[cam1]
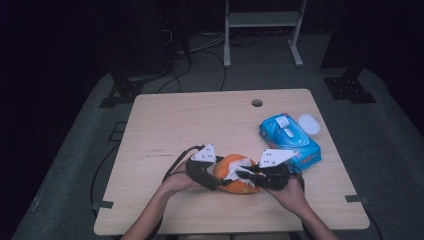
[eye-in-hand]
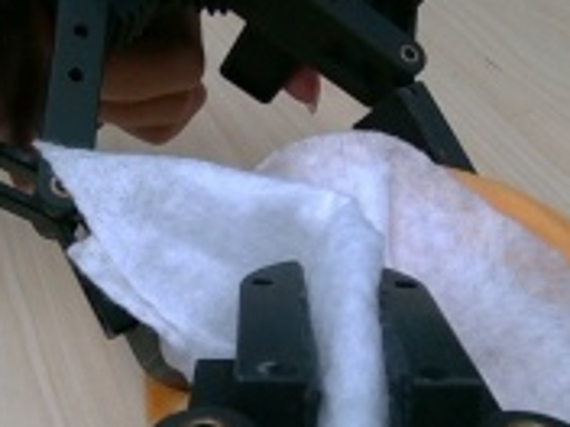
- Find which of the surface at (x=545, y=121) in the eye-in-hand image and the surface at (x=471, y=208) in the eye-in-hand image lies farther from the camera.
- the surface at (x=545, y=121) in the eye-in-hand image
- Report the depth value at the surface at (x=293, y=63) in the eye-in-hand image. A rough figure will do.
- approximately 19 cm
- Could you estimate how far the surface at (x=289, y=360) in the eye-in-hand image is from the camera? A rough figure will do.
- approximately 8 cm
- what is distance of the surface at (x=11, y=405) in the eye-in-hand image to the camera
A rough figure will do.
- approximately 22 cm
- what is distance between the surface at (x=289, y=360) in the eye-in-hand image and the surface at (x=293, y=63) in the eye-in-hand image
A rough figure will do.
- approximately 13 cm
